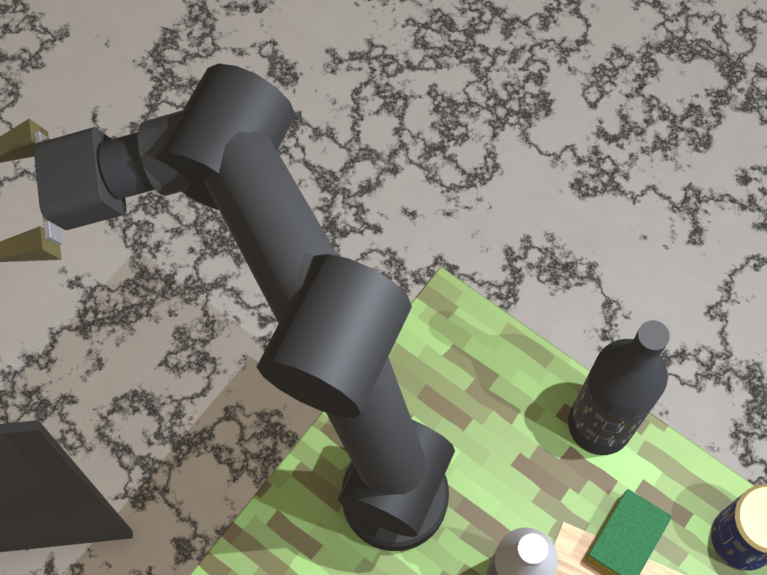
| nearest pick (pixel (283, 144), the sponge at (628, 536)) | sponge at (628, 536) |
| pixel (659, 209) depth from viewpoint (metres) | 2.64 |
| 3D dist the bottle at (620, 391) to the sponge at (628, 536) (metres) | 0.21 |
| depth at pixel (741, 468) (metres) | 2.44 |
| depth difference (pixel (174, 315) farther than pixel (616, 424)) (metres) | 1.18 |
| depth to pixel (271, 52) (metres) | 2.77 |
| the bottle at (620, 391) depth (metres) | 1.29 |
